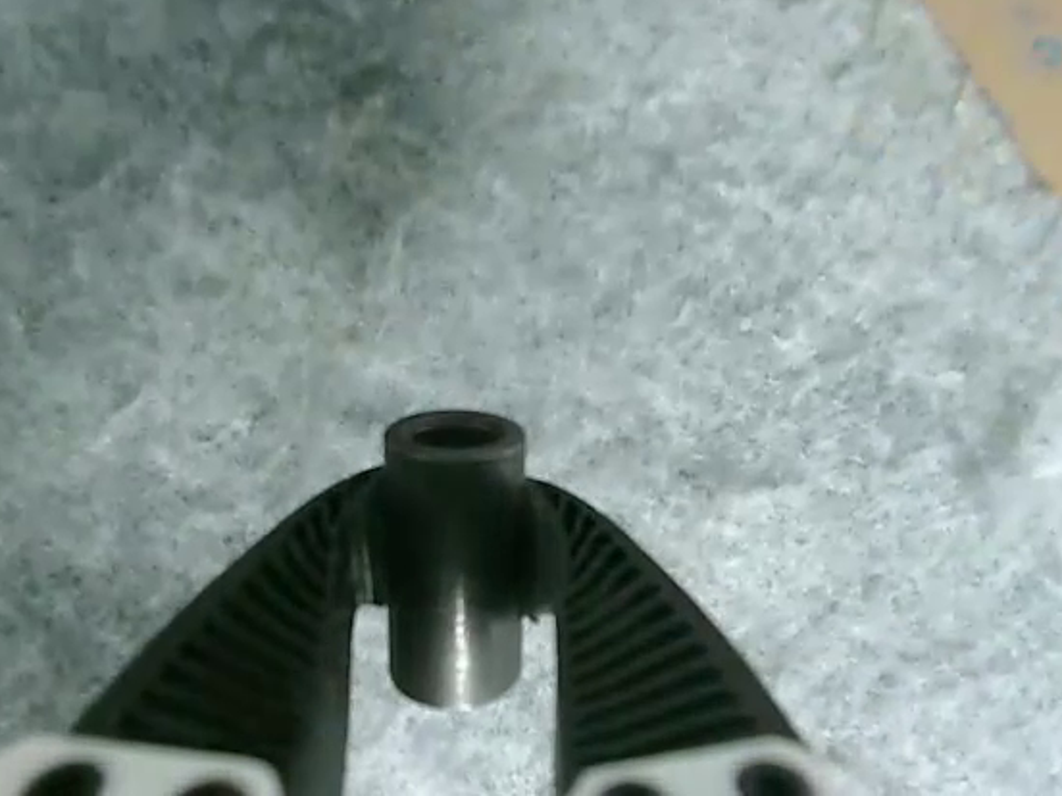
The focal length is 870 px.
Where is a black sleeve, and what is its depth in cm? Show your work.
Pixel: (455, 604)
Edge pixels: (451, 412), (451, 706)
Size in pixels = 706 − 412 = 294 px
Actual size ≈ 4.0 cm
Depth = focal length × actual size / size in pixels = 870 × 4.0 / 294 = 11.8 cm
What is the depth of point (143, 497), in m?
0.188
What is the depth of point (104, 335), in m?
0.186
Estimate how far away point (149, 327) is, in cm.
18.7
